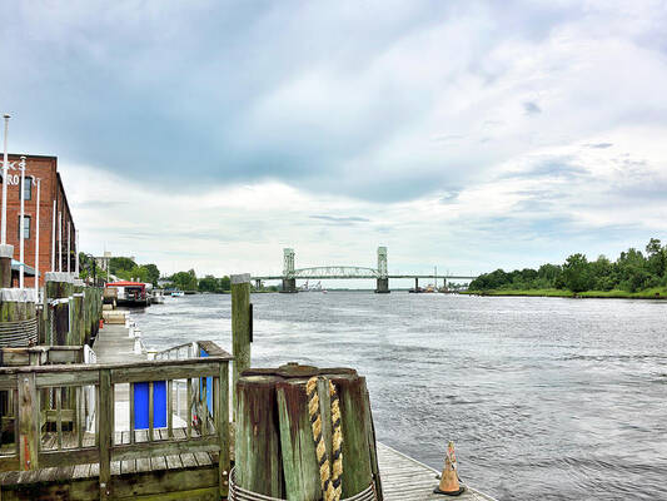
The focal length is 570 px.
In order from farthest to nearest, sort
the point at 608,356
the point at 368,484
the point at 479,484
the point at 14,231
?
the point at 14,231
the point at 608,356
the point at 479,484
the point at 368,484

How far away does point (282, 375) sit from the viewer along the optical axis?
4131 mm

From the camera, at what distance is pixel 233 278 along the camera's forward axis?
957cm

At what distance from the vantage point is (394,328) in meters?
62.9

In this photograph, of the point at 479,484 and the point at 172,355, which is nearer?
the point at 479,484

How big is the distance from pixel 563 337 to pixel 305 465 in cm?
5496

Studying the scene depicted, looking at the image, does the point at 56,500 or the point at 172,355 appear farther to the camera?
the point at 172,355

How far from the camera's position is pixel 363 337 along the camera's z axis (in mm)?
51019

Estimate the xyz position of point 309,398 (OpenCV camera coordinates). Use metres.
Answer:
(-0.16, 1.01, 3.85)

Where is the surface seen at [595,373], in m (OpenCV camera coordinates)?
(14.30, 6.75, 31.23)

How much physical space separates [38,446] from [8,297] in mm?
3186

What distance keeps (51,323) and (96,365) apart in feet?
23.4

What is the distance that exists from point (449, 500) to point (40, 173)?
53141mm

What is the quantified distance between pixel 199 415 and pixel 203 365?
6.55 ft

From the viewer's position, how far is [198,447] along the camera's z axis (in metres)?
7.09

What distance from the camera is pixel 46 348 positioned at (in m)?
8.19

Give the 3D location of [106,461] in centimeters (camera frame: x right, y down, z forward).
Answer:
(-265, 247, 658)

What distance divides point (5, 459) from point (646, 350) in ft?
153

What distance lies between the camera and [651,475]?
14.7m

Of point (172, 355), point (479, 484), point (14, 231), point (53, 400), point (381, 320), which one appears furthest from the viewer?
point (381, 320)

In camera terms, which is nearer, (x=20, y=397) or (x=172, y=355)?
(x=20, y=397)

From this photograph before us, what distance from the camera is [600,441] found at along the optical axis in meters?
17.7

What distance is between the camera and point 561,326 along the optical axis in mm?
69156
